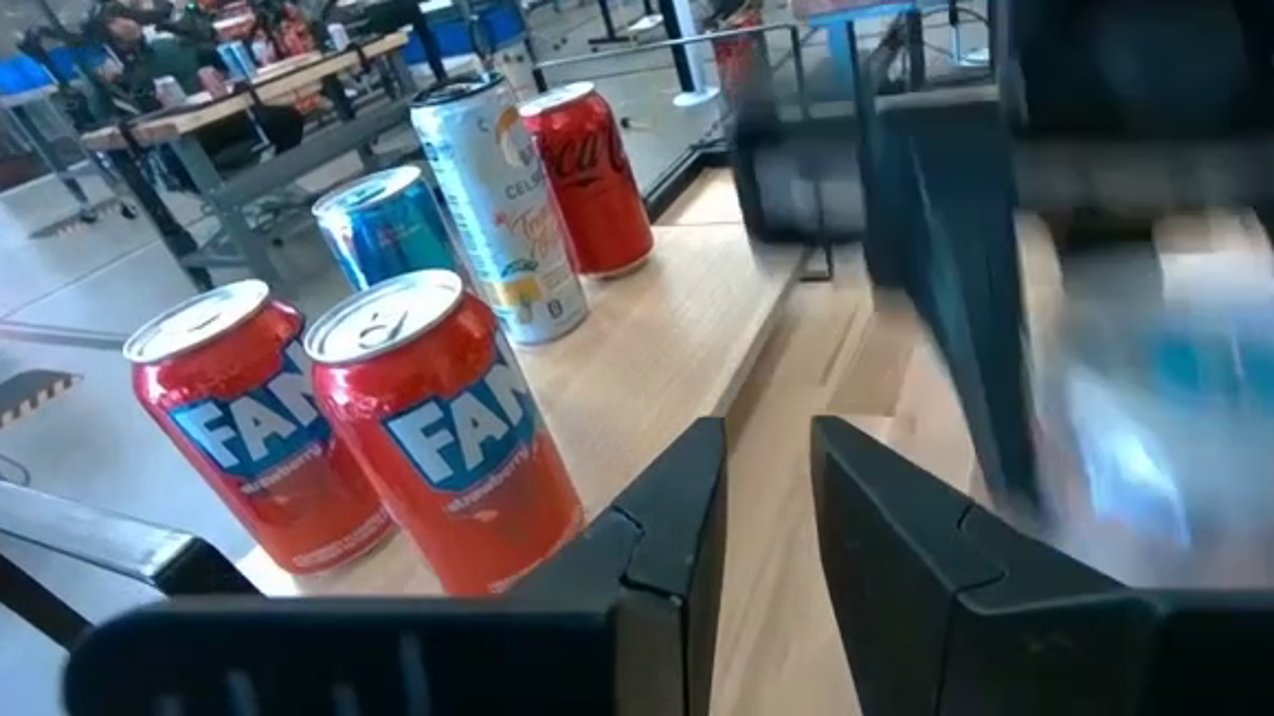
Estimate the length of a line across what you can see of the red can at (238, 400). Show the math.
Real size ≈ 12.2 cm
Edges: (194, 300), (313, 571)
Size in the image = √((313 − 194)² + (571 − 300)²) = 296 px
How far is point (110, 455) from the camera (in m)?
2.324
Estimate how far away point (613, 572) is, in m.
0.061
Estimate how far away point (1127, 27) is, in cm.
14.5
